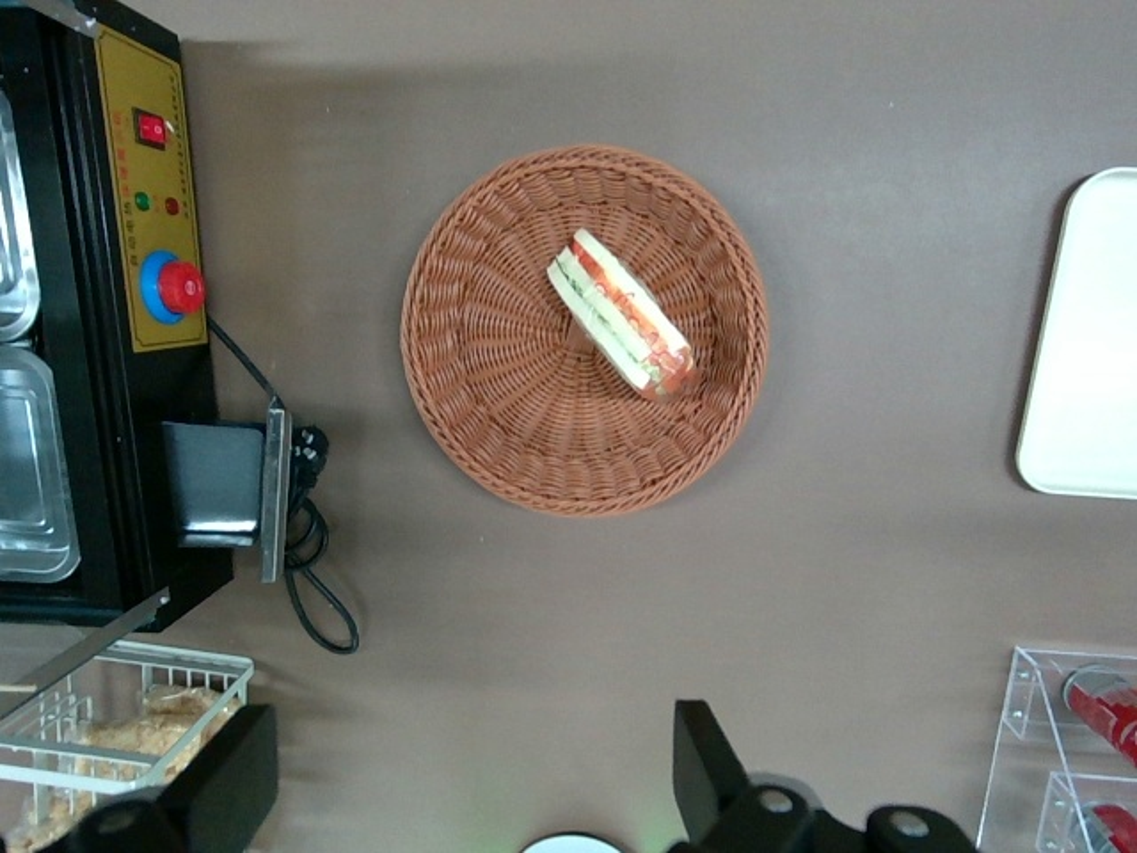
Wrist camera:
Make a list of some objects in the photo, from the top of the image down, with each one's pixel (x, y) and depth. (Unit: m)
wrapped sandwich: [603, 295], 0.511 m
round wicker basket: [500, 374], 0.603 m
white tray: [1079, 436], 0.581 m
clear plastic container: [38, 532], 0.565 m
bread: [169, 713], 0.685 m
white wire basket: [41, 747], 0.545 m
clear plastic container: [1049, 773], 0.651 m

